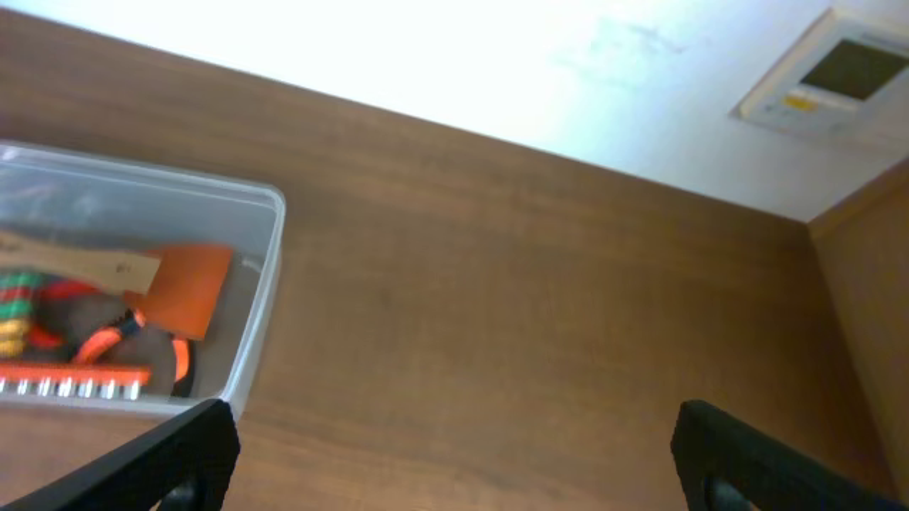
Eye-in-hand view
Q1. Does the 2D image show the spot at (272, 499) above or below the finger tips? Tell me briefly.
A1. In the 2D image, the spot at (272, 499) is below the finger tips.

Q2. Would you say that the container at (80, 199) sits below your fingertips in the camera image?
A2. No.

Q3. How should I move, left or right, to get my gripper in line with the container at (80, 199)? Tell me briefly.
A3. Easy: left.

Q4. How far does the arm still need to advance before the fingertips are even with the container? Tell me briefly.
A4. Roughly 30.7 cm.

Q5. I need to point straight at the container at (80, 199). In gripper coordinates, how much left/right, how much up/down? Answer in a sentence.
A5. Shift 32.4 cm left and 5.0 cm down.

